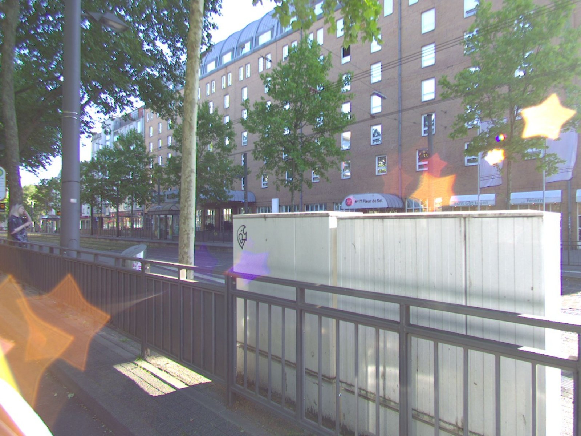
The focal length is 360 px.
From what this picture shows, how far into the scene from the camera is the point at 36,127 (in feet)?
64.7

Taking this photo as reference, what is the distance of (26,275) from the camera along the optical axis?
728 centimetres

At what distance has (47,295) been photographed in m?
6.13

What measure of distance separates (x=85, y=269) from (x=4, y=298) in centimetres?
334

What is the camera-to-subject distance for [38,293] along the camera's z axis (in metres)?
7.25

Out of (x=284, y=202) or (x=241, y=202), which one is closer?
(x=241, y=202)

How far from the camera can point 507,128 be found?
41.1 ft

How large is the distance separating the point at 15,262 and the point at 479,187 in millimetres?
27241

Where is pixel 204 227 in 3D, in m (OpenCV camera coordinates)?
(-11.51, 1.19, 48.87)

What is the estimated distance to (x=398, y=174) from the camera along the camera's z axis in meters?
30.9

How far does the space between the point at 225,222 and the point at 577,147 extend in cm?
3869

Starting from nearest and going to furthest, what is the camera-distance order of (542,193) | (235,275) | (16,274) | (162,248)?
(16,274)
(235,275)
(542,193)
(162,248)

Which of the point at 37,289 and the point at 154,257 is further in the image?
the point at 154,257

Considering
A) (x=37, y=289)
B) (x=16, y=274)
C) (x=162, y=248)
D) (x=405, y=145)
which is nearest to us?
(x=37, y=289)

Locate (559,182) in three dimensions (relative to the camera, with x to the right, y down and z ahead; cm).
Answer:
(1730, -221, 2301)

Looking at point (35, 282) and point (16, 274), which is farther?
point (16, 274)

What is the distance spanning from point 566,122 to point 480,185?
1034 cm

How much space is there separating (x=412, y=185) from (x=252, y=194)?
68.4 ft

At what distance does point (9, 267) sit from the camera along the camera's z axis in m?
8.57

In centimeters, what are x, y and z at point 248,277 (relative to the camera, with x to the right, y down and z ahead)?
(-131, 180, 1126)

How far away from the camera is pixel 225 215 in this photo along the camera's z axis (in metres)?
48.9

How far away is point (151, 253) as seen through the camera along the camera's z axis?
862 inches

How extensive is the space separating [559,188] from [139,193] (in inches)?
1411
